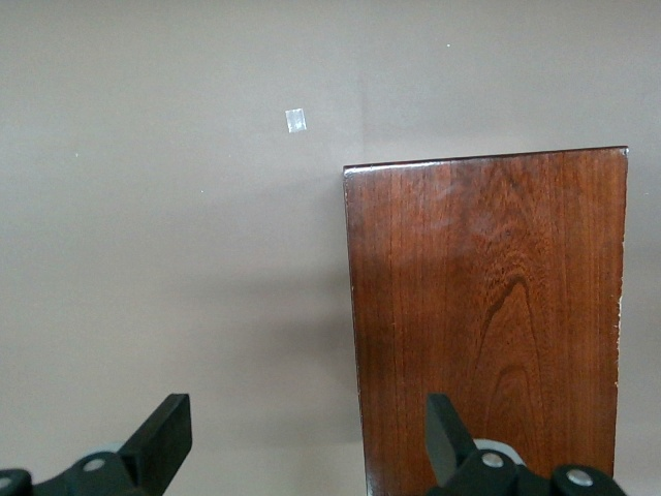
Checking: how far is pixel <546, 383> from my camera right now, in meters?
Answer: 0.395m
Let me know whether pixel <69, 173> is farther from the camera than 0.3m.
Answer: Yes
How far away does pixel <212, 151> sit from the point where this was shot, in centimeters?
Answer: 56.0cm
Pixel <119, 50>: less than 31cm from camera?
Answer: No
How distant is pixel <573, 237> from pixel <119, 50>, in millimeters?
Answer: 599mm
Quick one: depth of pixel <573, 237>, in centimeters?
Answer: 36.9cm
